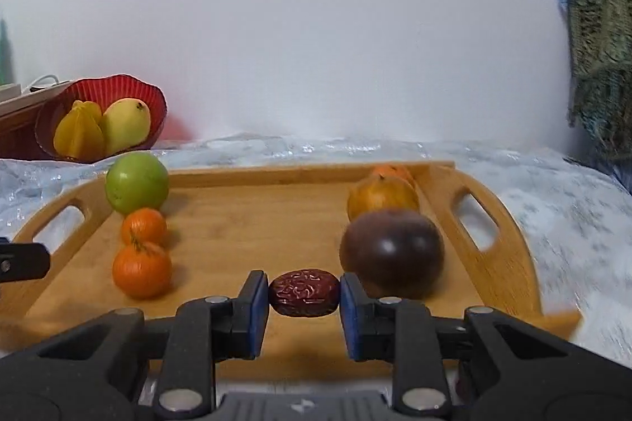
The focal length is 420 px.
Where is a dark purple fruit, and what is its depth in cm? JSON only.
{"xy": [394, 251], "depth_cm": 22.5}
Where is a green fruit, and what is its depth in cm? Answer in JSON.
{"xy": [136, 183], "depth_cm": 33.4}
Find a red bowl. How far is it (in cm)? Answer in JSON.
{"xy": [105, 90], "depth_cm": 66.3}
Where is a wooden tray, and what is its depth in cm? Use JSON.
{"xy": [276, 220], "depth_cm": 34.6}
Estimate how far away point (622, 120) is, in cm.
48.8
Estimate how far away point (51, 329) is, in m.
0.191
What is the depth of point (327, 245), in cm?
30.7
